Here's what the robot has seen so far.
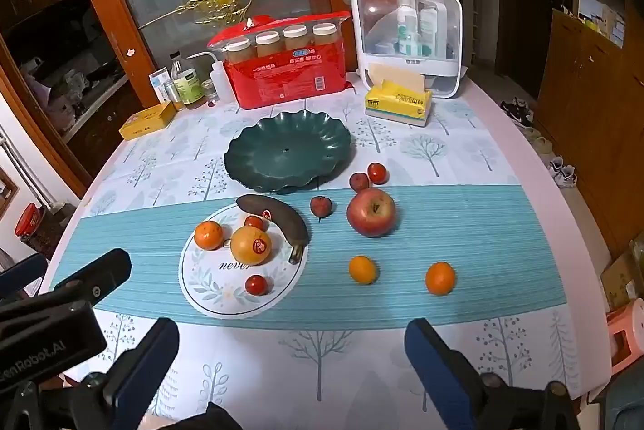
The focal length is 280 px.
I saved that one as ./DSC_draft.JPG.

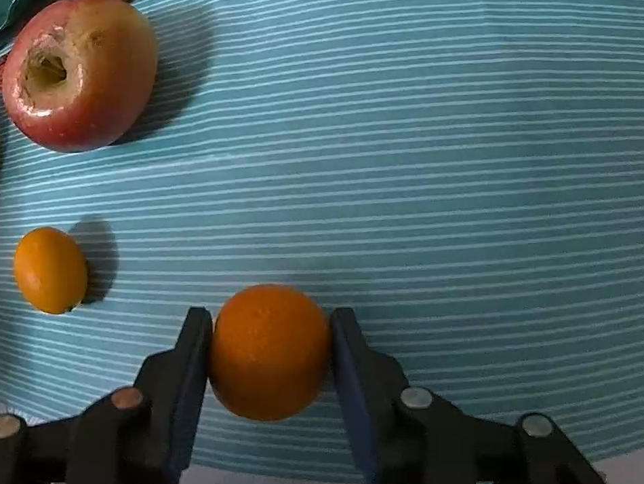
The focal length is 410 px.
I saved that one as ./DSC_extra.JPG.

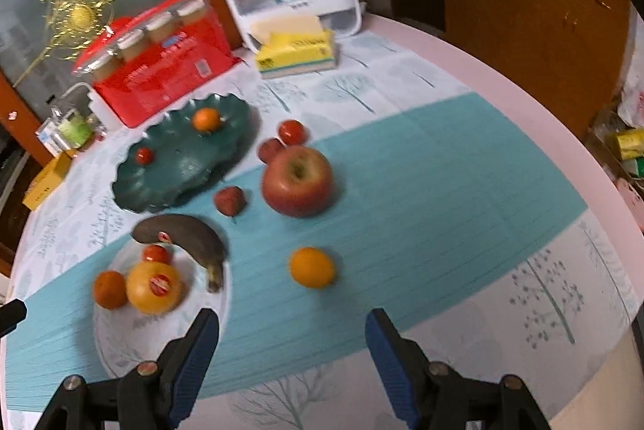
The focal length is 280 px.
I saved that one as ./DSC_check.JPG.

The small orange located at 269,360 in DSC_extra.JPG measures 3.1 centimeters across.
